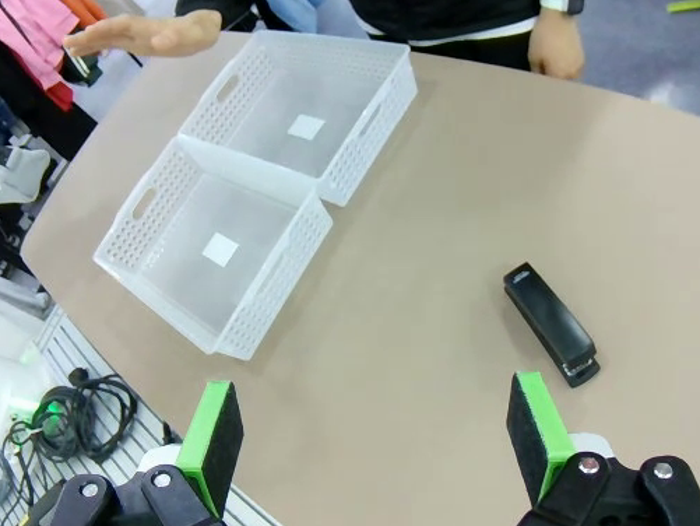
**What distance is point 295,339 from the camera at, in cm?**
About 55.7 cm.

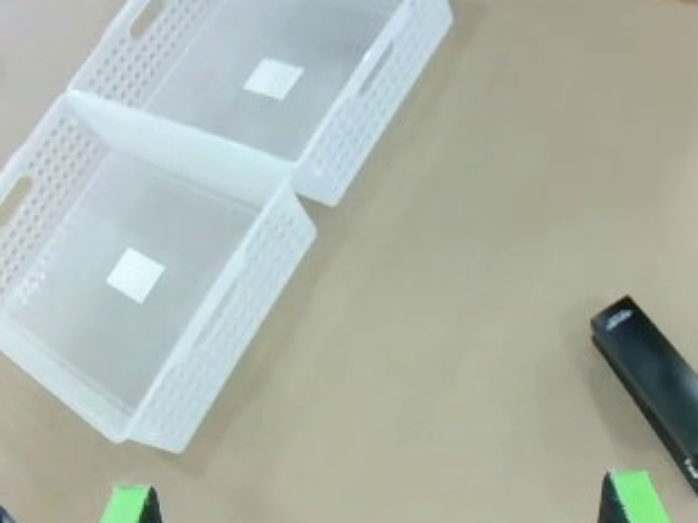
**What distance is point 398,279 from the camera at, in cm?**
About 55.9 cm.

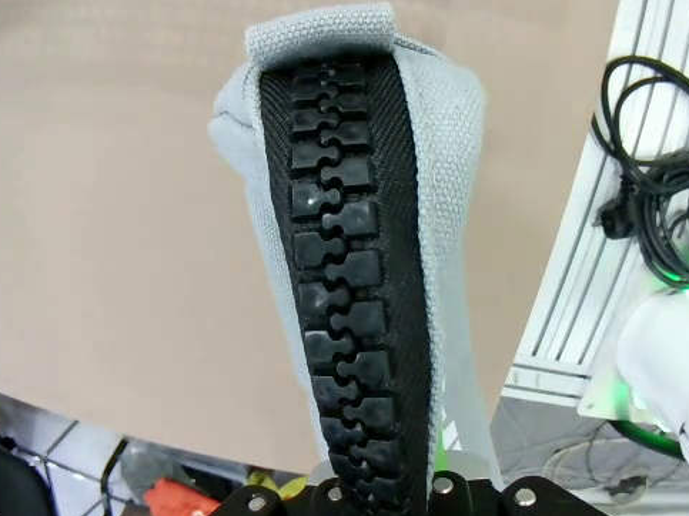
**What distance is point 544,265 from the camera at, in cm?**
About 36.8 cm.

